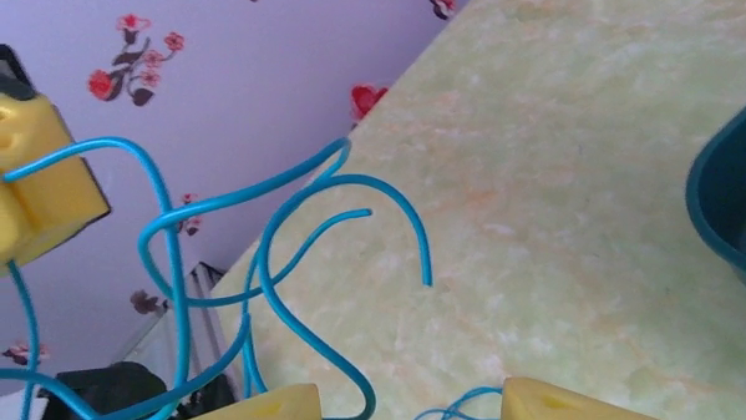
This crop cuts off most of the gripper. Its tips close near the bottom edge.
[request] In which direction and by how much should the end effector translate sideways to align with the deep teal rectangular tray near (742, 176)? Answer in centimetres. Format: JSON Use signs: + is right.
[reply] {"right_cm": 17.6}
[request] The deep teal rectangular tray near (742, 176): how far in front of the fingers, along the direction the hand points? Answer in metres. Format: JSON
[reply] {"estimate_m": 0.167}
